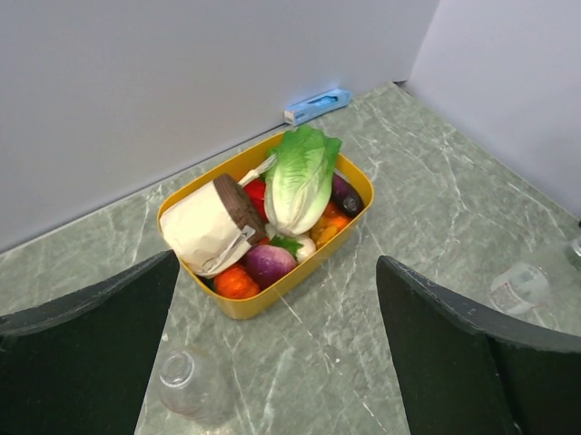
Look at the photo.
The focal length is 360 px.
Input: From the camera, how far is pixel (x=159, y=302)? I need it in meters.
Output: About 0.131 m from the camera.
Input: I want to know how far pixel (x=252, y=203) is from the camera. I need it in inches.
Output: Roughly 21.8 in.
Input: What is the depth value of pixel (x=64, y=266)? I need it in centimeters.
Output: The camera is 57.3 cm from pixel (x=64, y=266).
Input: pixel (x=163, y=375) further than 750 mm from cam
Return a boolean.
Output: False
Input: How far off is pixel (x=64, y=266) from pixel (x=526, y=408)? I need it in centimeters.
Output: Around 65.5 cm, point to point.
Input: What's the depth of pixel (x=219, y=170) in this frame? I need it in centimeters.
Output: I'd say 56.5 cm.
